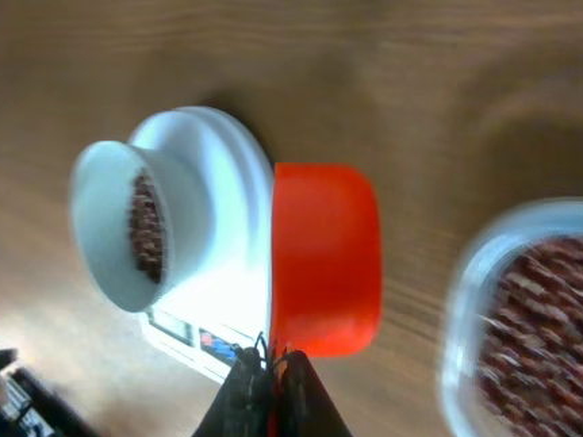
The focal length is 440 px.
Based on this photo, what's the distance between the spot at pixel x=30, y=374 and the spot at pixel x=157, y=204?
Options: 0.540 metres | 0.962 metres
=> 0.540 metres
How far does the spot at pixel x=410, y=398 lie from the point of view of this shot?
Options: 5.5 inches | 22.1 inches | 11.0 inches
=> 11.0 inches
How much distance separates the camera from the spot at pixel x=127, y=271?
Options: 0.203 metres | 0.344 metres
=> 0.344 metres
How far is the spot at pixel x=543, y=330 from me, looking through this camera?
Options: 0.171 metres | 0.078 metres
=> 0.171 metres
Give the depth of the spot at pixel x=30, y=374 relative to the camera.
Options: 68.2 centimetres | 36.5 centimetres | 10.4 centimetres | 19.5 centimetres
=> 68.2 centimetres
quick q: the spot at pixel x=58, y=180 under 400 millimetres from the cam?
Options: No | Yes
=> No
